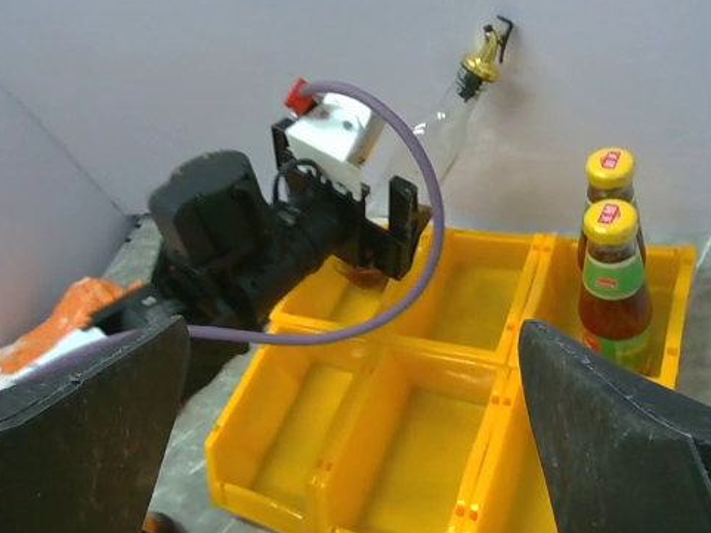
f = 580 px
Estimate how far from the lens the point at (354, 121) is. That's 39.4 cm.
How far is the point at (590, 368) located from the point at (692, 529)? Looks like 4.0 cm.
From where this photo was taken, how far away is the point at (336, 325)? It's roughly 54.5 cm from the lens.
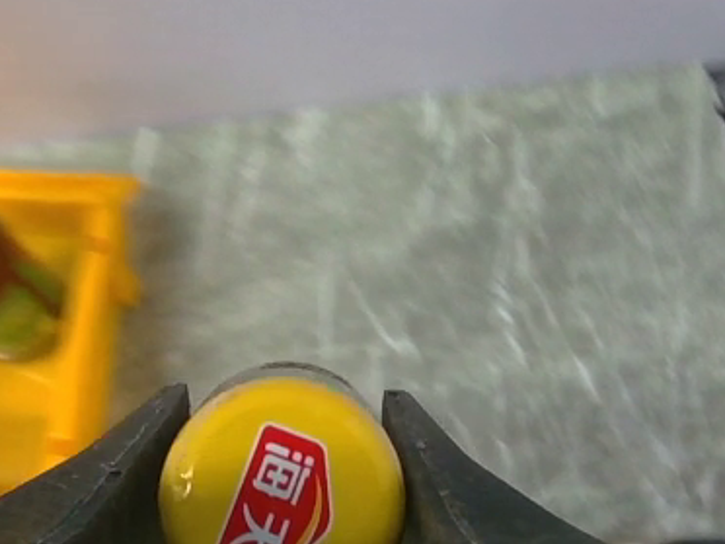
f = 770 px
Estimate how far from the lens the point at (499, 496) is. That's 9.1 cm.
How far is the point at (681, 192) located from the point at (14, 349)? Looks like 36.7 cm.
From where this photo was taken, how far away is the point at (90, 461)? It's roughly 9.9 cm from the lens.
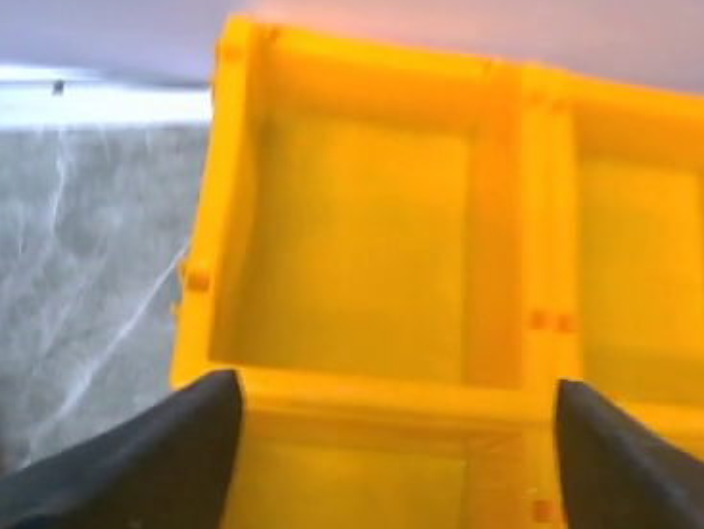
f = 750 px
Estimate how far from the lens the point at (415, 405) is. That's 23.1 cm.
How far is the point at (415, 405) located from the point at (188, 39)? Looks like 19.7 cm.
From where this photo was taken, how far away is the point at (459, 142)? It's roughly 35.8 cm from the lens.
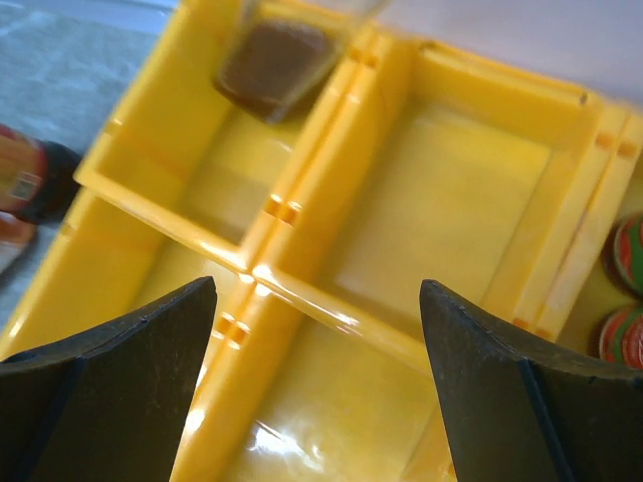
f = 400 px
Estimate how far from the lens the point at (279, 45) is. That's 24.8 cm.
How far is the point at (241, 415) located from the point at (285, 138)? Looks like 18.7 cm.
From where this photo was taken, how far away is the point at (285, 138)? It's roughly 28.3 cm from the lens.
